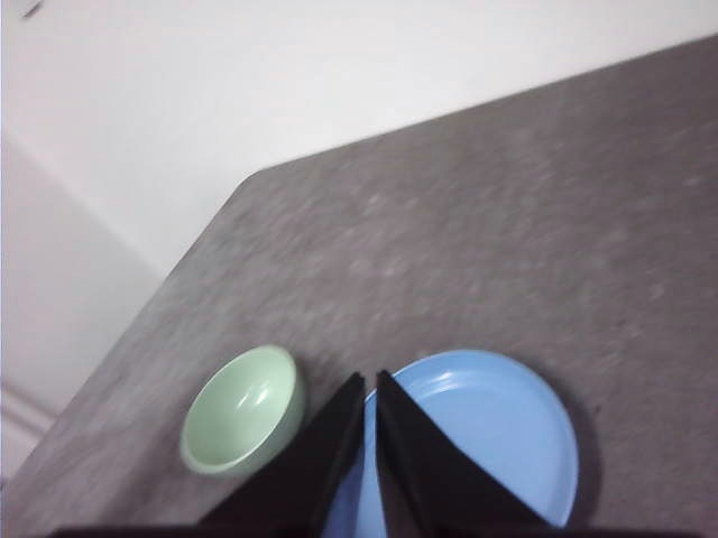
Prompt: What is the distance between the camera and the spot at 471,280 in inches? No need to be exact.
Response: 21 inches

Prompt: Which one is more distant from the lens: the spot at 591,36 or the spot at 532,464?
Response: the spot at 591,36

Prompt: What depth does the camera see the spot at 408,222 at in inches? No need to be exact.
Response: 26 inches

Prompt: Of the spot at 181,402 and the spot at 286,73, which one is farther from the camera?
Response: the spot at 286,73

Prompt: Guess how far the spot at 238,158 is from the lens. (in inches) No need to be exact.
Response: 42 inches

